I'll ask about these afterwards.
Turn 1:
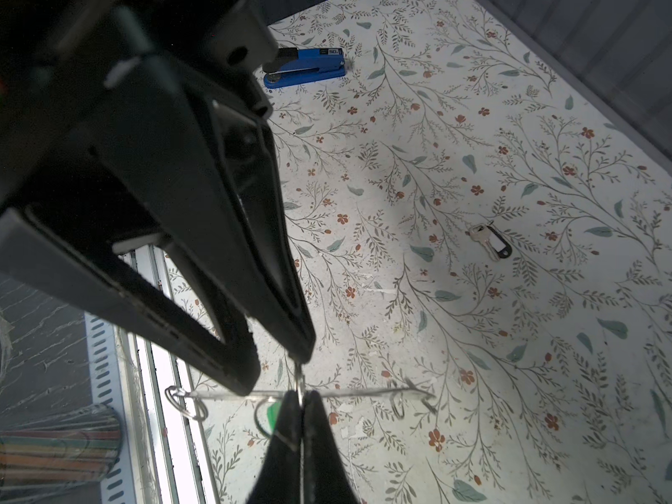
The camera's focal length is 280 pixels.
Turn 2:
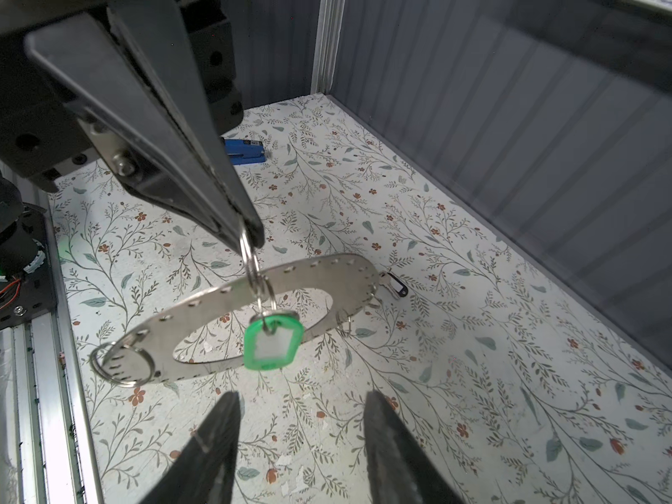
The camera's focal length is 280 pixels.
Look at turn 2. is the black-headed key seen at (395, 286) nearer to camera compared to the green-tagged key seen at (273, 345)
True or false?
False

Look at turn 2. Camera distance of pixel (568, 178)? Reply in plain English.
From where the picture was taken, pixel (568, 178) is about 0.521 metres away.

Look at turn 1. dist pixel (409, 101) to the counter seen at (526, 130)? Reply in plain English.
Straight-line distance, pixel (409, 101) to the counter seen at (526, 130): 0.183 metres.

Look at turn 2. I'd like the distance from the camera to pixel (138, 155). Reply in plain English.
The picture puts pixel (138, 155) at a depth of 0.107 metres.

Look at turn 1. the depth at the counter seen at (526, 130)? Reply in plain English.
From the lens, the counter seen at (526, 130) is about 0.475 metres away.

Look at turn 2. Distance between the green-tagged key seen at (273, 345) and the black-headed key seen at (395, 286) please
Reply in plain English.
The real-world distance between the green-tagged key seen at (273, 345) and the black-headed key seen at (395, 286) is approximately 0.397 metres.

